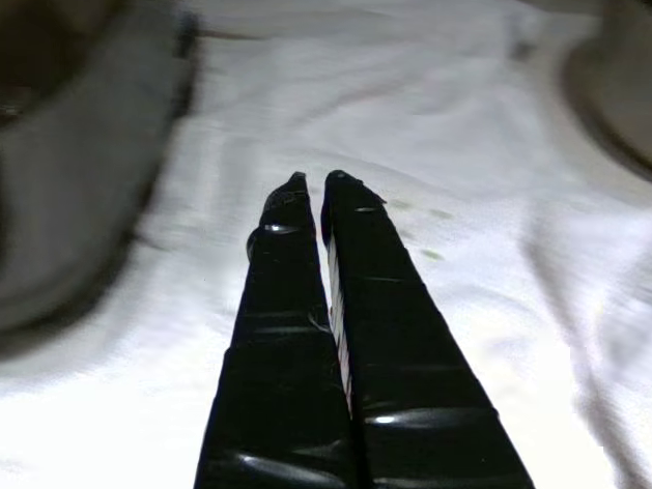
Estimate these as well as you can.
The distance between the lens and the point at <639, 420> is 32 centimeters.
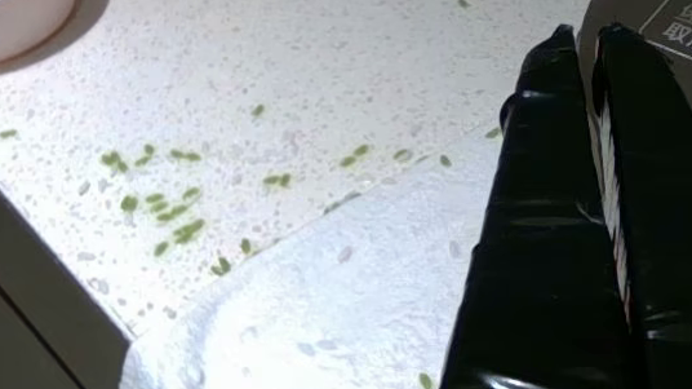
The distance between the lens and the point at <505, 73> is 46 centimeters.
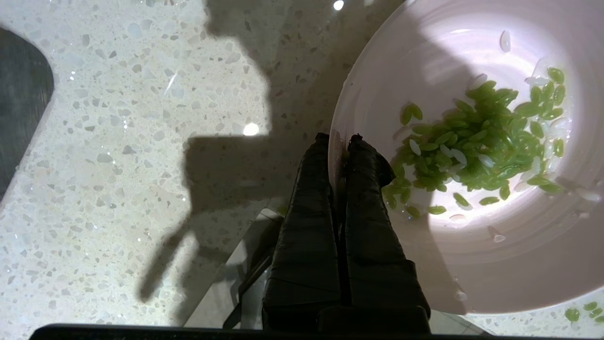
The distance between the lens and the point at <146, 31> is 12 centimeters.
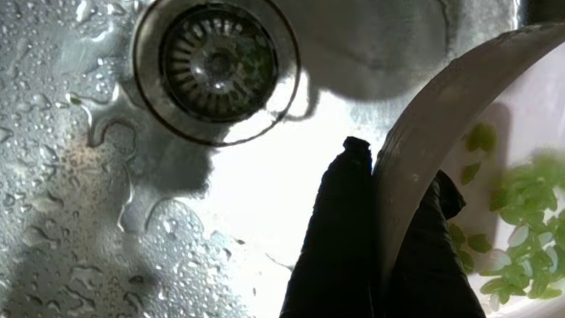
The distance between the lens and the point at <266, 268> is 41 centimeters.
